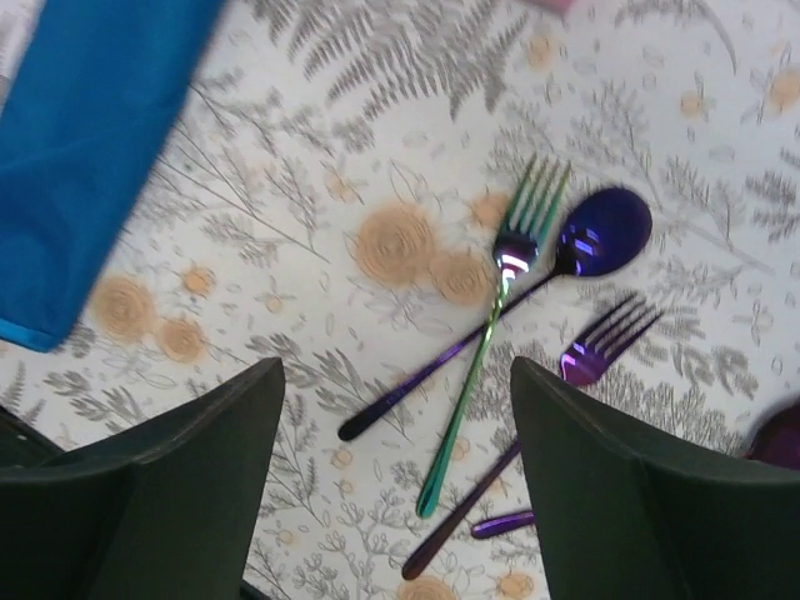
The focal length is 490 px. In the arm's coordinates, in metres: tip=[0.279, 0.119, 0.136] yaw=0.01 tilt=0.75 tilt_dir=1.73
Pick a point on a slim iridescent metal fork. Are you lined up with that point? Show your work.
Slim iridescent metal fork: at (526, 224)
Where the gripper would land if lowered straight down: (429, 310)
Offset right in the image ≈ 0.050 m
Offset up in the image ≈ 0.046 m
Image right, in the arm's axes = (cos(yaw), sin(yaw)) = (cos(0.01), sin(0.01)) = (1.000, 0.010)
Image up, in the arm's axes = (-sin(yaw), cos(yaw)) = (-0.010, 1.000)
Move = offset right × image right + offset up × image up = 0.050 × (1.000, 0.010) + 0.046 × (-0.010, 1.000) = (0.050, 0.046) m
Goal = tip + move = (0.279, 0.119) + (0.050, 0.046) = (0.329, 0.165) m
Distance to move = √(0.050² + 0.046²) = 0.068 m
Lined up (within 0.02 m)? 0.068 ≥ 0.02, so no
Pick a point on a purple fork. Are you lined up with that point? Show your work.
Purple fork: at (613, 334)
Where the gripper would land if lowered straight down: (429, 310)
Offset right in the image ≈ 0.097 m
Offset up in the image ≈ -0.011 m
Image right, in the arm's axes = (cos(yaw), sin(yaw)) = (cos(0.01), sin(0.01)) = (1.000, 0.010)
Image up, in the arm's axes = (-sin(yaw), cos(yaw)) = (-0.010, 1.000)
Move = offset right × image right + offset up × image up = 0.097 × (1.000, 0.010) + (-0.011) × (-0.010, 1.000) = (0.097, -0.010) m
Goal = tip + move = (0.279, 0.119) + (0.097, -0.010) = (0.376, 0.109) m
Distance to move = √(0.097² + (-0.010)²) = 0.098 m
Lined up (within 0.02 m)? 0.098 ≥ 0.02, so no
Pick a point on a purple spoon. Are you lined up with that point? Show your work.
Purple spoon: at (776, 438)
Where the gripper would land if lowered straight down: (429, 310)
Offset right in the image ≈ 0.181 m
Offset up in the image ≈ -0.063 m
Image right, in the arm's axes = (cos(yaw), sin(yaw)) = (cos(0.01), sin(0.01)) = (1.000, 0.010)
Image up, in the arm's axes = (-sin(yaw), cos(yaw)) = (-0.010, 1.000)
Move = offset right × image right + offset up × image up = 0.181 × (1.000, 0.010) + (-0.063) × (-0.010, 1.000) = (0.182, -0.061) m
Goal = tip + move = (0.279, 0.119) + (0.182, -0.061) = (0.461, 0.058) m
Distance to move = √(0.182² + (-0.061)²) = 0.192 m
Lined up (within 0.02 m)? 0.192 ≥ 0.02, so no
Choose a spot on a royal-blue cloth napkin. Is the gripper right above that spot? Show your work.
Royal-blue cloth napkin: at (101, 84)
Where the gripper would land if lowered straight down: (429, 310)
Offset right in the image ≈ -0.172 m
Offset up in the image ≈ 0.120 m
Image right, in the arm's axes = (cos(yaw), sin(yaw)) = (cos(0.01), sin(0.01)) = (1.000, 0.010)
Image up, in the arm's axes = (-sin(yaw), cos(yaw)) = (-0.010, 1.000)
Move = offset right × image right + offset up × image up = -0.172 × (1.000, 0.010) + 0.120 × (-0.010, 1.000) = (-0.173, 0.118) m
Goal = tip + move = (0.279, 0.119) + (-0.173, 0.118) = (0.106, 0.237) m
Distance to move = √((-0.173)² + 0.118²) = 0.209 m
Lined up (within 0.02 m)? 0.209 ≥ 0.02, so no
